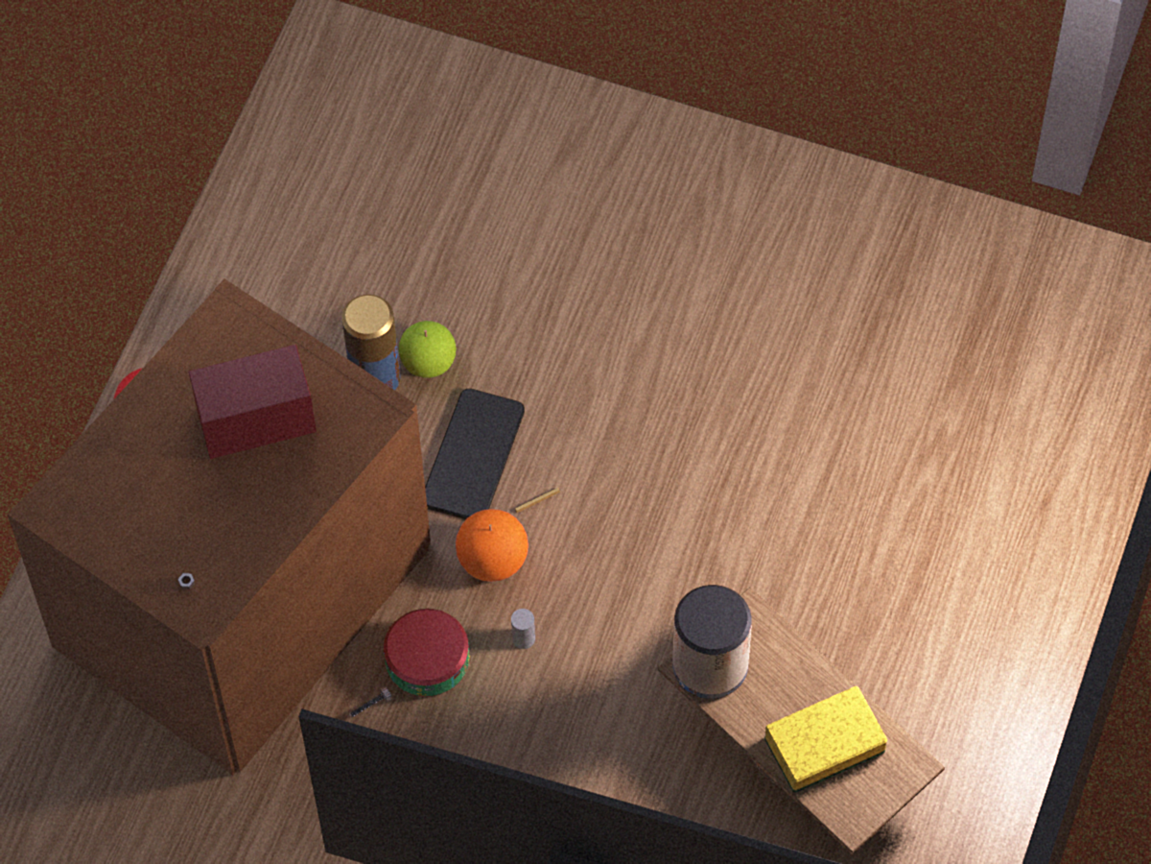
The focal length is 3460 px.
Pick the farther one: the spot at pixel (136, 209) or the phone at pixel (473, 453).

the spot at pixel (136, 209)

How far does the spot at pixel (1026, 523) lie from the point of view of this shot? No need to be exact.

356 cm

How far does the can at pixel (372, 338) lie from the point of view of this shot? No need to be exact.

352 cm

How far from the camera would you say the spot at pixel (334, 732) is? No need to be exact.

301 cm

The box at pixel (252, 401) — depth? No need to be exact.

322 cm

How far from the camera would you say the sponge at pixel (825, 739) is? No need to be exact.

333 cm

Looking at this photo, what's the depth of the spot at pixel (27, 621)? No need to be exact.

352 cm

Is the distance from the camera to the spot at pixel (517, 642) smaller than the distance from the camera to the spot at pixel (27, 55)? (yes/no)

yes

